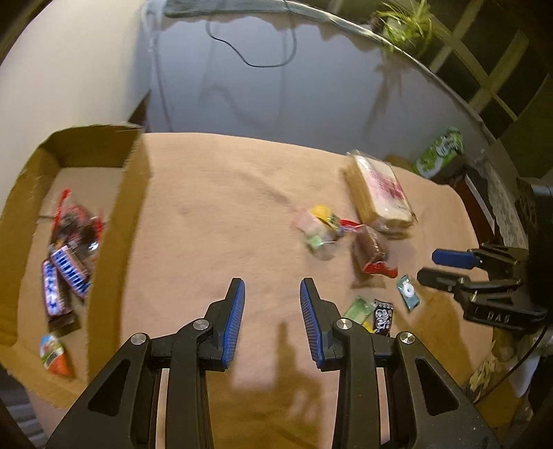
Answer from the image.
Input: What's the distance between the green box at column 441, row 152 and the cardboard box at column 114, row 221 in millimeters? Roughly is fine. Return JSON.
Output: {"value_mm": 1048}
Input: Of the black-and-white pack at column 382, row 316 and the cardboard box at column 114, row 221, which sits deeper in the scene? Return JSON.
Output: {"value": "black-and-white pack"}
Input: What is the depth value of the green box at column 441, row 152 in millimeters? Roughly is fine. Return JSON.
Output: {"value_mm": 650}
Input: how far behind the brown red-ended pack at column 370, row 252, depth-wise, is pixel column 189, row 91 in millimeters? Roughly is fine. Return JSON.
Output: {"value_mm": 318}
